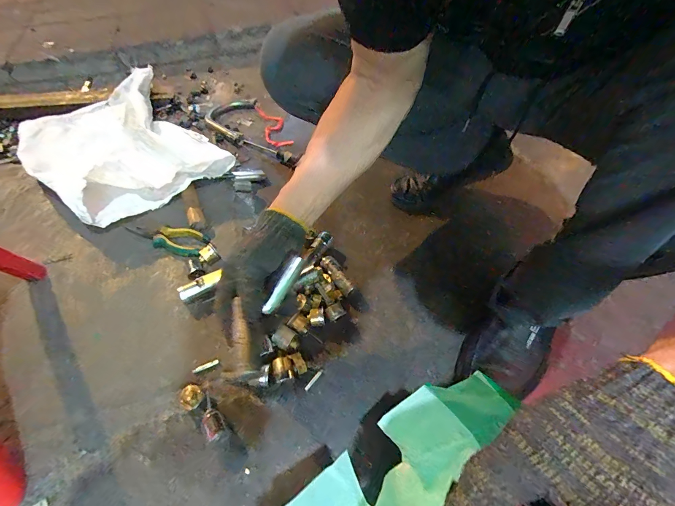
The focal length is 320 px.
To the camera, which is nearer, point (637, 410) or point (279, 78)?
point (637, 410)

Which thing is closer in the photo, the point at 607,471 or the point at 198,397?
the point at 607,471

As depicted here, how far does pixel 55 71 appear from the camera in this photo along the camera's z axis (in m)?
1.018

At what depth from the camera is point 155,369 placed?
0.457 meters

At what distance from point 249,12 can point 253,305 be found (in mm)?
1234

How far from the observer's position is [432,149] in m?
0.663

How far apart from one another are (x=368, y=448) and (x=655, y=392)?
1.034ft

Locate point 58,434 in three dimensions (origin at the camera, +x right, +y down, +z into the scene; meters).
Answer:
(-0.350, 0.227, 0.404)

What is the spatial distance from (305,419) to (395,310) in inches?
8.46

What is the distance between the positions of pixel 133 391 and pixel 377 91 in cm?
49.8

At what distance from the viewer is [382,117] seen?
0.388 meters

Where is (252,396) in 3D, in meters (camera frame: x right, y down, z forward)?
(-0.113, 0.192, 0.433)

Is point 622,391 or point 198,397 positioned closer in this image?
point 622,391

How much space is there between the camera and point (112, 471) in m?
0.384

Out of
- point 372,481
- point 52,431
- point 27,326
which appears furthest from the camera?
point 27,326

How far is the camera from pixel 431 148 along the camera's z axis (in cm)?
66.3

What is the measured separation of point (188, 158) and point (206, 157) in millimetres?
34

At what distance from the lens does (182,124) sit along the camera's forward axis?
90.3cm

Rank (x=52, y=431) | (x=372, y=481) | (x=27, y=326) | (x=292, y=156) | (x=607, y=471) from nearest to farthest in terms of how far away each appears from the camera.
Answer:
(x=607, y=471) < (x=372, y=481) < (x=52, y=431) < (x=27, y=326) < (x=292, y=156)

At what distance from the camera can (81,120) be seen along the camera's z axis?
0.807 m

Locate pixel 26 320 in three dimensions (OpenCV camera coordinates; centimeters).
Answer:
(-48.1, 10.5, 49.9)

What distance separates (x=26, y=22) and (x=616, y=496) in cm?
183.6

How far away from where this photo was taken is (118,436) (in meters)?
0.406
